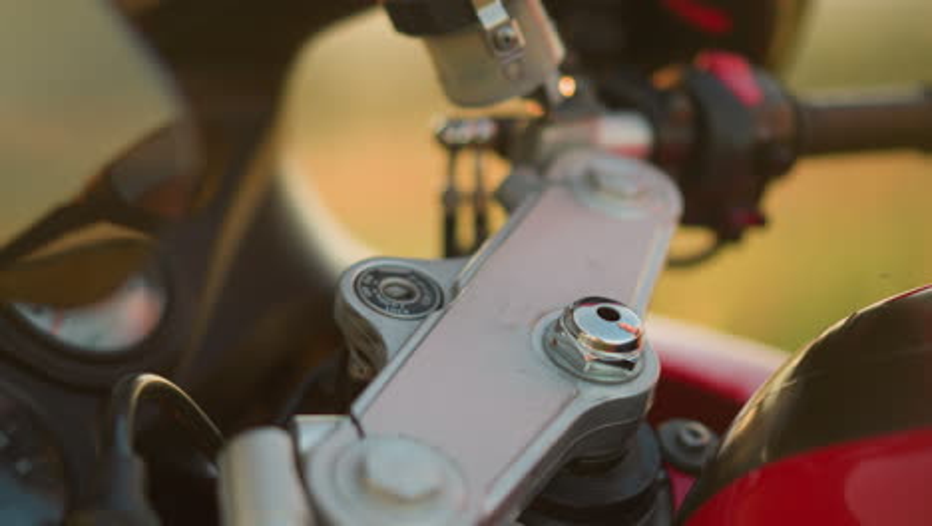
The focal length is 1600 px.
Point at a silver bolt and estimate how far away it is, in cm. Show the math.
Position in the image: (596, 339)
Edges: (546, 333), (640, 347)
Span in pixels = √((640 - 546)² + (347 - 333)²) = 95 px
True span ≈ 3.4 cm
Depth = focal length × true span / span in pixels = 1600 × 3.4 / 95 = 57.3 cm
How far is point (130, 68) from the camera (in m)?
0.671
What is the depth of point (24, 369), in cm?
67.1
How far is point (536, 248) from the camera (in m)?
0.663
